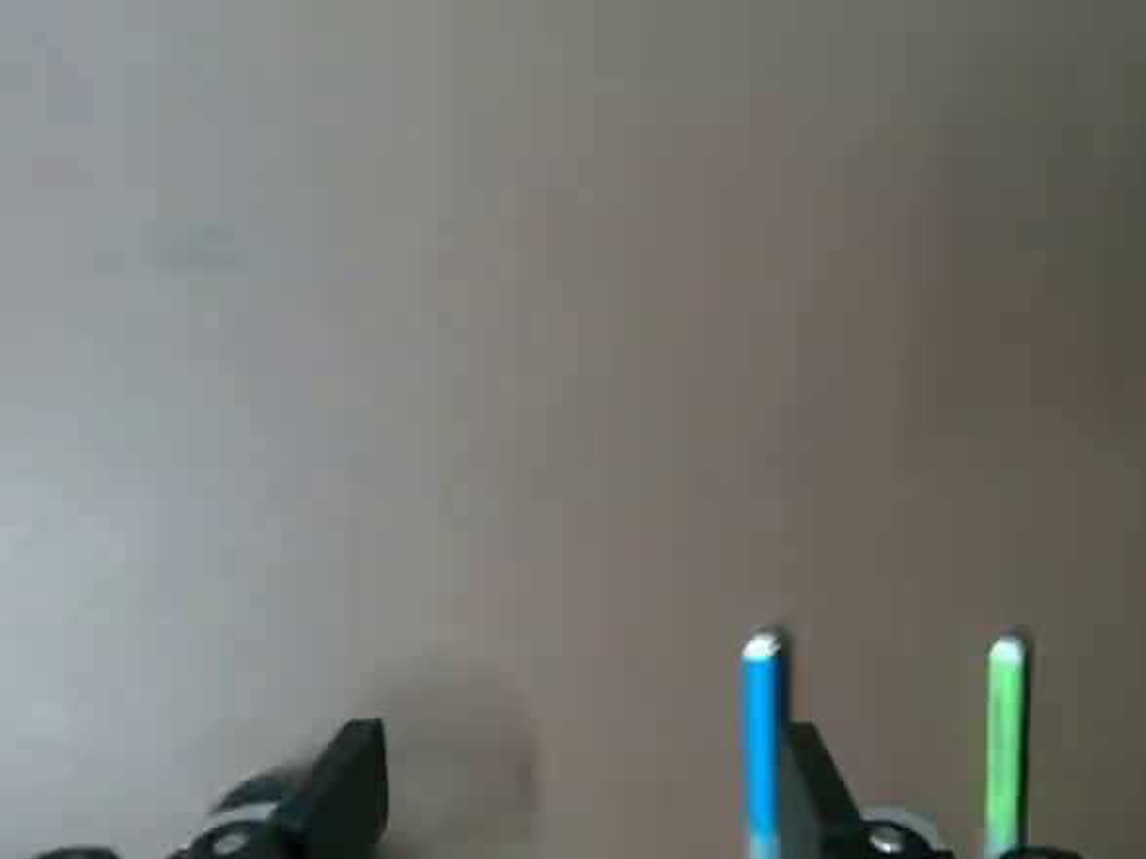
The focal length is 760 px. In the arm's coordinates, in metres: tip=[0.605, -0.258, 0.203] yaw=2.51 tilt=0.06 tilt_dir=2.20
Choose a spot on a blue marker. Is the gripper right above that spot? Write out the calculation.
Blue marker: pixel (766, 649)
Spot straight below the gripper: (584, 532)
Offset right in the picture ≈ 0.086 m
Offset up in the picture ≈ -0.060 m
Picture right, in the arm's axes = (cos(yaw), sin(yaw)) = (cos(2.51), sin(2.51)) = (-0.807, 0.590)
Picture up, in the arm's axes = (-sin(yaw), cos(yaw)) = (-0.590, -0.807)
Move = offset right × picture right + offset up × picture up = 0.086 × (-0.807, 0.590) + (-0.060) × (-0.590, -0.807) = (-0.034, 0.099) m
New position = tip + move = (0.605, -0.258) + (-0.034, 0.099) = (0.571, -0.159) m
Distance to move = √((-0.034)² + 0.099²) = 0.105 m
Lined up (within 0.02 m)? 0.105 ≥ 0.02, so no
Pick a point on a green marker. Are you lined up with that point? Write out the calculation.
Green marker: pixel (1008, 654)
Spot straight below the gripper: (584, 532)
Offset right in the picture ≈ 0.204 m
Offset up in the picture ≈ -0.065 m
Picture right, in the arm's axes = (cos(yaw), sin(yaw)) = (cos(2.51), sin(2.51)) = (-0.807, 0.590)
Picture up, in the arm's axes = (-sin(yaw), cos(yaw)) = (-0.590, -0.807)
Move = offset right × picture right + offset up × picture up = 0.204 × (-0.807, 0.590) + (-0.065) × (-0.590, -0.807) = (-0.126, 0.173) m
New position = tip + move = (0.605, -0.258) + (-0.126, 0.173) = (0.479, -0.085) m
Distance to move = √((-0.126)² + 0.173²) = 0.214 m
Lined up (within 0.02 m)? 0.214 ≥ 0.02, so no
